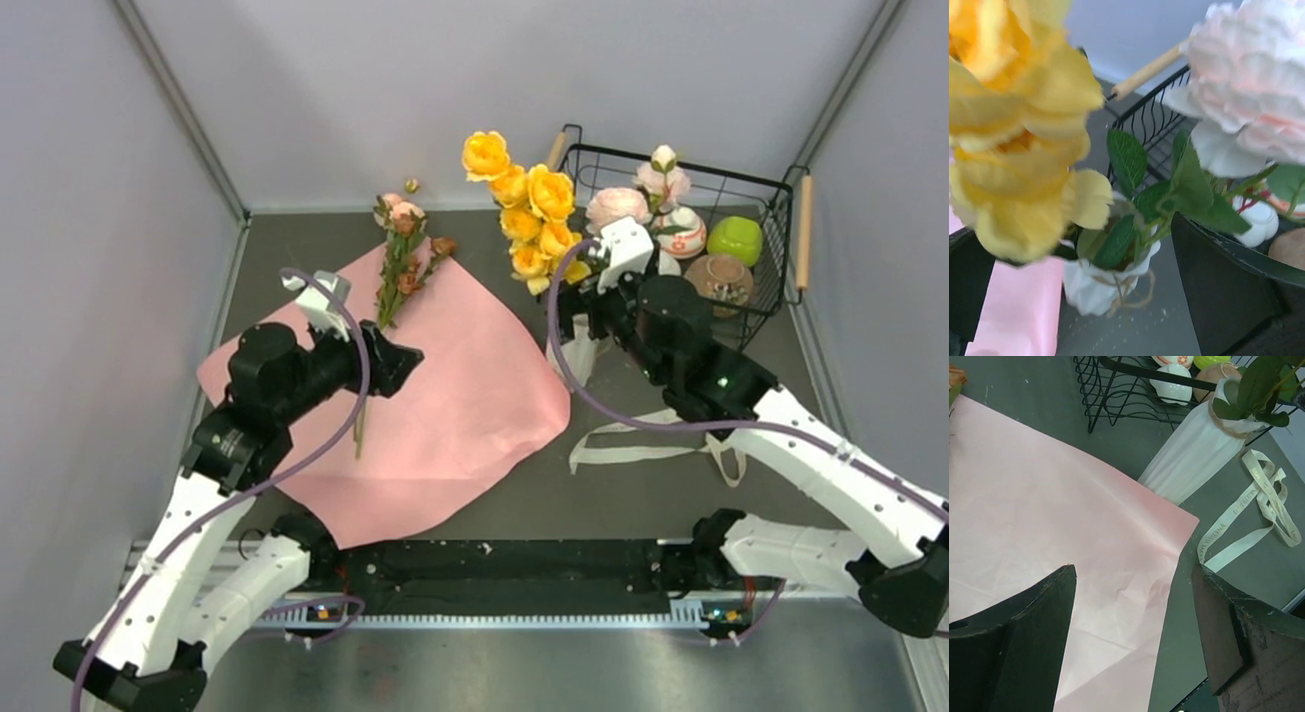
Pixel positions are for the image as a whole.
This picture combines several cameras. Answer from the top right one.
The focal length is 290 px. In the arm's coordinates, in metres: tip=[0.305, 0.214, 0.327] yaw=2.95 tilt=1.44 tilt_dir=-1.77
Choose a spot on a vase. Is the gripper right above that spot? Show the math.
Vase: pixel (1095, 289)
Where the gripper would land: (1080, 252)
Gap right in the picture ≈ 0.016 m
Gap up in the picture ≈ -0.009 m
Picture right, in the arm's axes = (cos(yaw), sin(yaw)) = (cos(2.95), sin(2.95)) = (-0.982, 0.190)
Picture up, in the arm's axes = (-sin(yaw), cos(yaw)) = (-0.190, -0.982)
Move = gap right × picture right + gap up × picture up = 0.016 × (-0.982, 0.190) + (-0.009) × (-0.190, -0.982) = (-0.014, 0.012) m
Goal = tip + move = (0.305, 0.214) + (-0.014, 0.012) = (0.291, 0.226) m
Distance to move = √((-0.014)² + 0.012²) = 0.018 m
Lined up (within 0.02 m)? 0.018 < 0.02, so yes
